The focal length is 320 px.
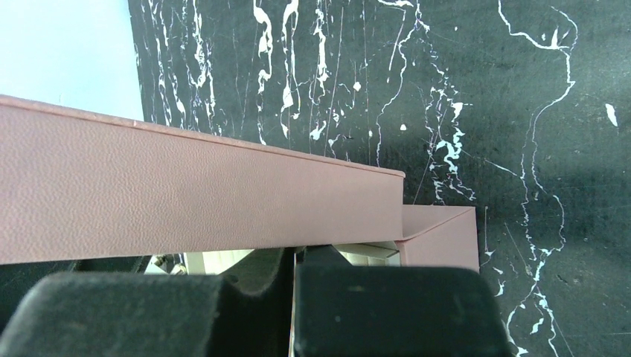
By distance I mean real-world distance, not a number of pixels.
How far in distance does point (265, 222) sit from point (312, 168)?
0.078ft

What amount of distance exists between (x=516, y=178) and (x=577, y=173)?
0.99 inches

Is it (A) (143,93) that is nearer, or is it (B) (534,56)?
(B) (534,56)

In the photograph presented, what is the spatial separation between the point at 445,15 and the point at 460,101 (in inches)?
1.95

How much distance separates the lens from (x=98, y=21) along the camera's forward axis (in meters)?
0.584

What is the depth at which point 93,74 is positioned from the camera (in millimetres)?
583

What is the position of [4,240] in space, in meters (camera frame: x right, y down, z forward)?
(-0.064, 0.012, 0.065)

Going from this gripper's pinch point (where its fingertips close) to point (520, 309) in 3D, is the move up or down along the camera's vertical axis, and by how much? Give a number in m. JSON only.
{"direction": "down", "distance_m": 0.053}

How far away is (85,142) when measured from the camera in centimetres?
7.3

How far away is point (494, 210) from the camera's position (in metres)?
0.178

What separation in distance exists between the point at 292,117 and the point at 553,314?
22.9cm

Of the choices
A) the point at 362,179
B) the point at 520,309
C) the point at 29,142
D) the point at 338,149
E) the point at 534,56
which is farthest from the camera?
the point at 338,149

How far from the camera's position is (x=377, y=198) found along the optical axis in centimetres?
12.5

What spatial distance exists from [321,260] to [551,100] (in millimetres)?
142

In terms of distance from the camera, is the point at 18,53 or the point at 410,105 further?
the point at 18,53

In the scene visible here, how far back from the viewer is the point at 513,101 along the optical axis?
0.164m

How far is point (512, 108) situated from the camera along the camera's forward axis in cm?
16.5

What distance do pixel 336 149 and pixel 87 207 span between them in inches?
7.84

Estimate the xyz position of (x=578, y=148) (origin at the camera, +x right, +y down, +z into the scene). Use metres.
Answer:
(0.122, -0.016, 0.148)

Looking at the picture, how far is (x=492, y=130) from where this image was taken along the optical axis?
17.3cm

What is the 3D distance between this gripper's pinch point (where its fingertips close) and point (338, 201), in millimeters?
40

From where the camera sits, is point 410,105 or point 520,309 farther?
point 410,105

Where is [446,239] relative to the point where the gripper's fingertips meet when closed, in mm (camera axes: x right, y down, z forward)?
(72, 11, 10)

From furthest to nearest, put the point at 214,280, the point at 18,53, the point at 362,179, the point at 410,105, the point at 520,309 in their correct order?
the point at 18,53, the point at 410,105, the point at 520,309, the point at 362,179, the point at 214,280

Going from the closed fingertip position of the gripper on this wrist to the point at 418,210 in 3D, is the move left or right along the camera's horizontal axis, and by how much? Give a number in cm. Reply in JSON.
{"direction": "right", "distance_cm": 6.6}

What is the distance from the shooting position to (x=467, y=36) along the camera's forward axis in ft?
0.576

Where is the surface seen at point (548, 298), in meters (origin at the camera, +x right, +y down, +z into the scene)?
(0.120, 0.060, 0.165)
